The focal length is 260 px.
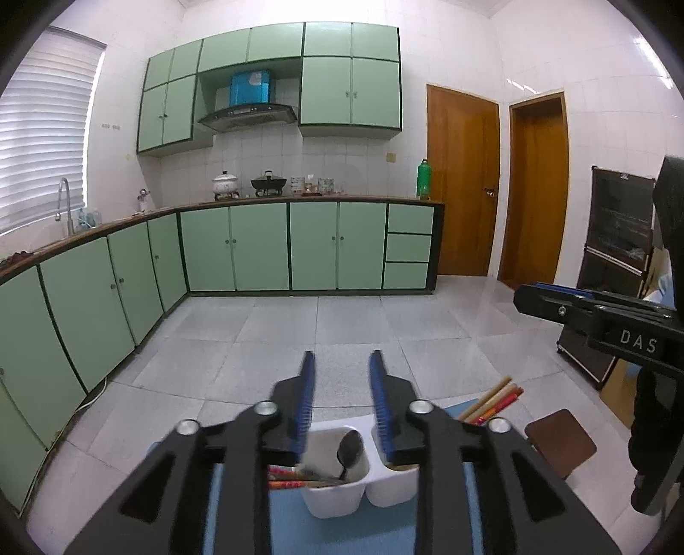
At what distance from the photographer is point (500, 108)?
1.921 m

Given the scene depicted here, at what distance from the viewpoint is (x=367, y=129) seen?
1.751 m

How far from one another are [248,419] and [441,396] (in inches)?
47.46

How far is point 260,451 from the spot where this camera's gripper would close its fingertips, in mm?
71

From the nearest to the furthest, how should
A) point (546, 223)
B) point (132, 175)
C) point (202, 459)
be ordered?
point (202, 459), point (132, 175), point (546, 223)

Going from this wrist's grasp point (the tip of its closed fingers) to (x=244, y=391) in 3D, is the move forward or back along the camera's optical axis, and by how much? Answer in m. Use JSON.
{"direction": "forward", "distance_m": 0.961}

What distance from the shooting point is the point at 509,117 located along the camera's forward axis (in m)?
1.876

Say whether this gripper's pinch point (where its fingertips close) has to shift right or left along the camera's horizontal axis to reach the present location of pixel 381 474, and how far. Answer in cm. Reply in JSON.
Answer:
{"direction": "right", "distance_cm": 3.6}

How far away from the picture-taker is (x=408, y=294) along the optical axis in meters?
2.126

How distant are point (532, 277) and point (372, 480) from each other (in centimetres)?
270.5

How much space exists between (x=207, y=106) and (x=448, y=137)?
229.5cm

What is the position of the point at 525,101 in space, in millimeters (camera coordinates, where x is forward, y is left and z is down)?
(1550, -1776, -1824)

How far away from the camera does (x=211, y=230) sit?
182.9 cm

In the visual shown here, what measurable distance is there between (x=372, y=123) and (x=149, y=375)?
2200 mm

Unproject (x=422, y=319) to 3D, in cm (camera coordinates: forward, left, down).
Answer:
(176.7, -56.2, 20.3)

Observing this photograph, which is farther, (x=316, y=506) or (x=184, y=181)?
(x=184, y=181)

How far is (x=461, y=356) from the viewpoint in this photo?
1.351 metres

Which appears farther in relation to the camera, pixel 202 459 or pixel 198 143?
pixel 198 143

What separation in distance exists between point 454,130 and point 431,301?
1.702 metres

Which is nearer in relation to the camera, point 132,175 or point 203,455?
point 203,455

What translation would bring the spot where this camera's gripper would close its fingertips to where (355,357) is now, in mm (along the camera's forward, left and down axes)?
(1242, -72, 326)

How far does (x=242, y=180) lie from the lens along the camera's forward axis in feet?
7.089

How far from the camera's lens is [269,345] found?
1448mm

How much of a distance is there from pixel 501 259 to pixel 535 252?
0.450 meters

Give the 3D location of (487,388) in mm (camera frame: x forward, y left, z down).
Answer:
(1088, -725, 487)

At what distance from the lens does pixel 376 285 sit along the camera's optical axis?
208.1 cm

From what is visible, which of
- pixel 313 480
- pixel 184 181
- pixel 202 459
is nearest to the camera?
pixel 202 459
